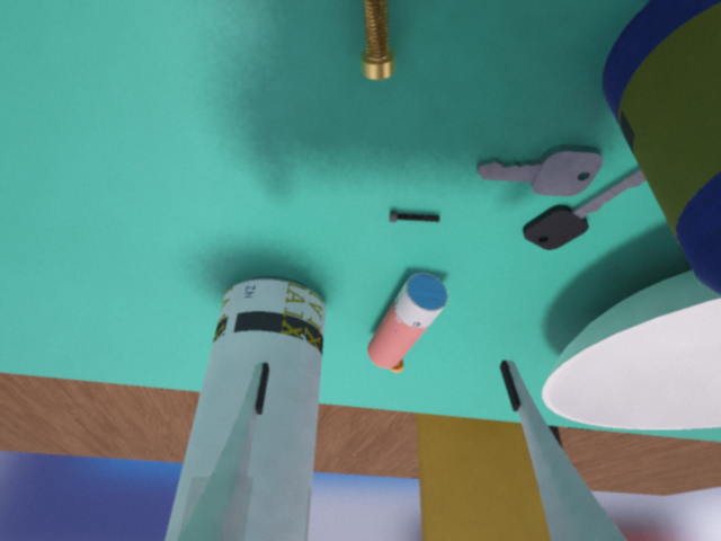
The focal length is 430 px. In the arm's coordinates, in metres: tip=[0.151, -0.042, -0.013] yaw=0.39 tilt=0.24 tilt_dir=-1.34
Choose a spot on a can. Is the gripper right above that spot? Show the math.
Can: pixel (290, 411)
Going straight down, the gripper lands at: (383, 222)
Gap right in the image: about -0.036 m
Gap up in the image: about -0.043 m
Image right, in the arm's axes = (cos(yaw), sin(yaw)) = (cos(0.39), sin(0.39)) = (0.925, 0.380)
Image up, in the arm's axes = (-sin(yaw), cos(yaw)) = (-0.380, 0.925)
Move = gap right * image right + gap up * image up = -0.036 * (0.925, 0.380) + (-0.043) * (-0.380, 0.925) = (-0.017, -0.053) m
Goal = tip + move = (0.151, -0.042) + (-0.017, -0.053) = (0.134, -0.095) m
Distance to move = sqrt((-0.017)^2 + (-0.053)^2) = 0.056 m
Lined up (within 0.02 m)? 0.056 >= 0.02, so no
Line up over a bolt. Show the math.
Bolt: pixel (412, 216)
Going straight down, the gripper lands at: (383, 222)
Gap right in the image: about 0.011 m
Gap up in the image: about 0.008 m
Image right, in the arm's axes = (cos(yaw), sin(yaw)) = (cos(0.39), sin(0.39)) = (0.925, 0.380)
Image up, in the arm's axes = (-sin(yaw), cos(yaw)) = (-0.380, 0.925)
Move = gap right * image right + gap up * image up = 0.011 * (0.925, 0.380) + 0.008 * (-0.380, 0.925) = (0.007, 0.012) m
Goal = tip + move = (0.151, -0.042) + (0.007, 0.012) = (0.158, -0.030) m
Distance to move = sqrt(0.007^2 + 0.012^2) = 0.014 m
Lined up to begin with (within 0.02 m)? 0.014 < 0.02, so yes
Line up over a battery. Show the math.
Battery: pixel (407, 319)
Going straight down, the gripper lands at: (383, 222)
Gap right in the image: about 0.014 m
Gap up in the image: about -0.046 m
Image right, in the arm's axes = (cos(yaw), sin(yaw)) = (cos(0.39), sin(0.39)) = (0.925, 0.380)
Image up, in the arm's axes = (-sin(yaw), cos(yaw)) = (-0.380, 0.925)
Move = gap right * image right + gap up * image up = 0.014 * (0.925, 0.380) + (-0.046) * (-0.380, 0.925) = (0.030, -0.037) m
Goal = tip + move = (0.151, -0.042) + (0.030, -0.037) = (0.181, -0.079) m
Distance to move = sqrt(0.030^2 + (-0.037)^2) = 0.048 m
Lined up to begin with (within 0.02 m)? 0.048 >= 0.02, so no
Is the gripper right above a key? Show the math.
Key: pixel (549, 170)
Going straight down, the gripper lands at: (383, 222)
Gap right in the image: about 0.055 m
Gap up in the image: about 0.033 m
Image right, in the arm's axes = (cos(yaw), sin(yaw)) = (cos(0.39), sin(0.39)) = (0.925, 0.380)
Image up, in the arm's axes = (-sin(yaw), cos(yaw)) = (-0.380, 0.925)
Move = gap right * image right + gap up * image up = 0.055 * (0.925, 0.380) + 0.033 * (-0.380, 0.925) = (0.038, 0.051) m
Goal = tip + move = (0.151, -0.042) + (0.038, 0.051) = (0.189, 0.009) m
Distance to move = sqrt(0.038^2 + 0.051^2) = 0.064 m
Lined up (within 0.02 m)? 0.064 >= 0.02, so no
